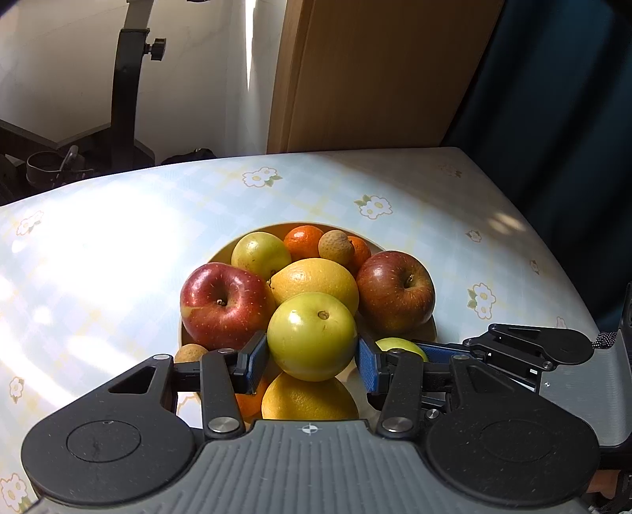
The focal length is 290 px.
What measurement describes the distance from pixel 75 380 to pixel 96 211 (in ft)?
0.63

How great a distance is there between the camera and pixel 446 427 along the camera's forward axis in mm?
56

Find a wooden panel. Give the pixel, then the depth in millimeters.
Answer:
[375, 75], 340 millimeters

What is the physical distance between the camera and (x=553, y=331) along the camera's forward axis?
0.16 metres

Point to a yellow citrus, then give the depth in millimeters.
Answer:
(316, 279), 197 millimeters

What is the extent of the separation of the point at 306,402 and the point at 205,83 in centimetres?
96.8

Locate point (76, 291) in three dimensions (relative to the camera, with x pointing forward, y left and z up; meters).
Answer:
(0.214, 0.221, -0.022)

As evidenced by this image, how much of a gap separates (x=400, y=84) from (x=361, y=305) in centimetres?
34.6

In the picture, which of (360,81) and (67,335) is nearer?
(67,335)

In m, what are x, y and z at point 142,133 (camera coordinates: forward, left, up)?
(0.805, 0.570, 0.453)

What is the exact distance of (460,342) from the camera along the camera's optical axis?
0.26 meters

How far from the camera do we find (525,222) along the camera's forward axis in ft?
1.34

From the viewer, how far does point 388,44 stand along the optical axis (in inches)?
11.83

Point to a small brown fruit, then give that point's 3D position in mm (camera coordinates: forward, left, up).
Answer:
(336, 245), at (222, -19, 17)

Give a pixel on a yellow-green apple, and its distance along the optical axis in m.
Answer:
(312, 336), 0.129 m

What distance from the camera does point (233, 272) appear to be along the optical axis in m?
0.19

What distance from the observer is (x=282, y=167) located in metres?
0.36

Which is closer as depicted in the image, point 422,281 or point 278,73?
point 422,281

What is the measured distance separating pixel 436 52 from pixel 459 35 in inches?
2.12

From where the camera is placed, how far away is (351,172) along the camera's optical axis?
377mm

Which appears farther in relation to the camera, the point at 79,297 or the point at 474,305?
the point at 474,305

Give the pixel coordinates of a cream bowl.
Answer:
(221,253)
